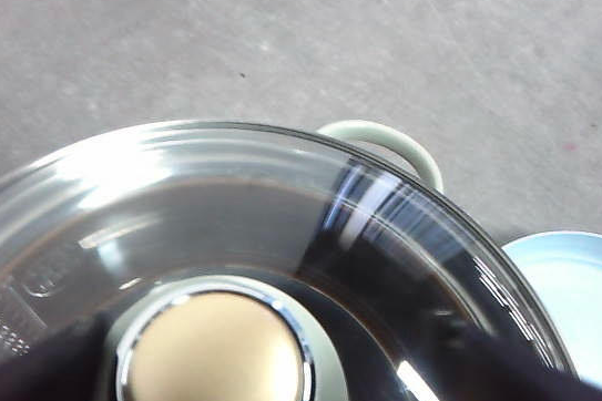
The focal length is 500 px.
Please say whether the knob at (x=213, y=380) lies to the right of the robot's hand. True or false?
Answer: false
